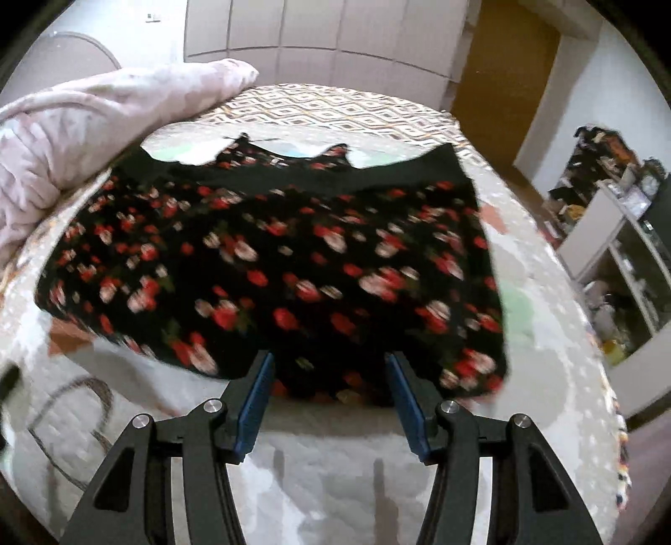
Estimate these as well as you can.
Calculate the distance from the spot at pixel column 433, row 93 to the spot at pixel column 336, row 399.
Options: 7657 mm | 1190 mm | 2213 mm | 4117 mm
2213 mm
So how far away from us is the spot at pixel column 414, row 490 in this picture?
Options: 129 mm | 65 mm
129 mm
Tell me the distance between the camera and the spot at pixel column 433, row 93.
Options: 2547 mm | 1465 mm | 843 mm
1465 mm
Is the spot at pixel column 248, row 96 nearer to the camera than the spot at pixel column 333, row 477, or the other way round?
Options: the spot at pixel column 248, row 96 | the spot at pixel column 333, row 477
the spot at pixel column 333, row 477
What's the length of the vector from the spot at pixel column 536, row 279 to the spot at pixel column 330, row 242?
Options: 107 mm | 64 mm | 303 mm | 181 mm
303 mm
